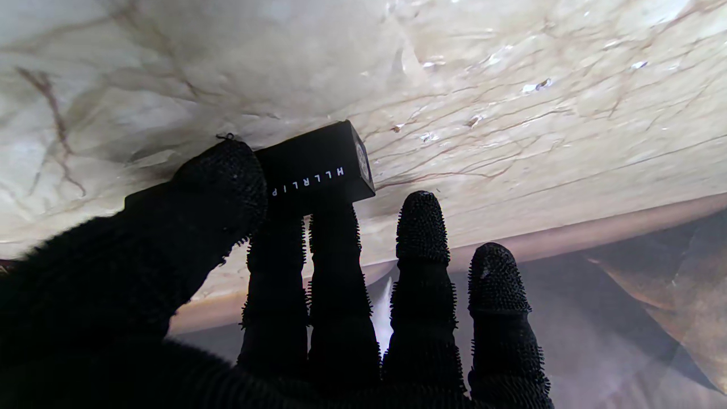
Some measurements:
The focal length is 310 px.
Q: Find which of point (435, 279) and the black box at (315, 167) lies farther from the camera.
A) point (435, 279)
B) the black box at (315, 167)
A: A
Q: Find which of point (710, 128) and point (546, 46) lies farther from the camera.
A) point (546, 46)
B) point (710, 128)
A: B
Q: Find which of point (478, 149) and point (581, 46) lies farther from the camera.
A) point (581, 46)
B) point (478, 149)
A: B
Q: Estimate how far from the lens point (76, 174) is.
A) 83 millimeters
B) 120 millimeters
C) 174 millimeters
A: A
Q: Find the distance between the black box at (315, 167) and point (435, 279).
A) 60 millimeters
B) 37 millimeters
C) 162 millimeters
D) 99 millimeters
A: A
Q: Compute the depth of point (49, 198) in camera coordinates.
A) 92 millimeters
B) 166 millimeters
C) 51 millimeters
D) 29 millimeters
A: A
